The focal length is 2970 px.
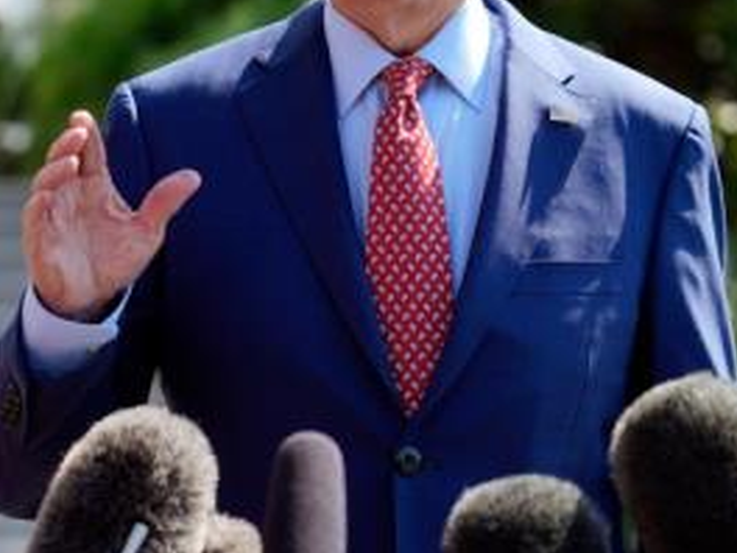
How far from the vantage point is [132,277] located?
3103mm

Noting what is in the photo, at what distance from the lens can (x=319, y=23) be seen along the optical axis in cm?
360

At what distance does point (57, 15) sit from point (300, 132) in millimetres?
15346

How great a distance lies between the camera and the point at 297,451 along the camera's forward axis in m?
2.48

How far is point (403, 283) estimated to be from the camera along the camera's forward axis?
341 centimetres

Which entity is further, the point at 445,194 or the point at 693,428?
the point at 445,194

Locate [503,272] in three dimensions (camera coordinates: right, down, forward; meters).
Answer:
(0.15, 0.00, 3.34)

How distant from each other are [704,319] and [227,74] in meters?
0.65

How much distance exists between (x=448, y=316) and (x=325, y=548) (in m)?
0.99

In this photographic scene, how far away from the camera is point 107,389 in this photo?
10.6 feet

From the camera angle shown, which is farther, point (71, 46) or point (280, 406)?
point (71, 46)

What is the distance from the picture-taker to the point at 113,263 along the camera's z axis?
307cm

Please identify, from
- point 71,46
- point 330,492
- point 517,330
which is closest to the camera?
point 330,492

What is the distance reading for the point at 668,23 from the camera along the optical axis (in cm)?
1692

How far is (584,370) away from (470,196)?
26 centimetres

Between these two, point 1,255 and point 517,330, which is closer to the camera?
point 517,330

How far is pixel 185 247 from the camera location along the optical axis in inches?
135

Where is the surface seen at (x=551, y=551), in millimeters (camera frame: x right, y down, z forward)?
(160, 240, 2607)

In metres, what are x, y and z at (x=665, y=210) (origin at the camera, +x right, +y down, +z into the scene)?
(0.35, -0.08, 3.47)

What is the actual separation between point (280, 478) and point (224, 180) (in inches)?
41.2

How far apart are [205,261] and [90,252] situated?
0.35 m

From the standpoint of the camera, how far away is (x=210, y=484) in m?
2.68

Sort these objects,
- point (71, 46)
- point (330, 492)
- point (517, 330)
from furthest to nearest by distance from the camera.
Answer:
point (71, 46) > point (517, 330) > point (330, 492)
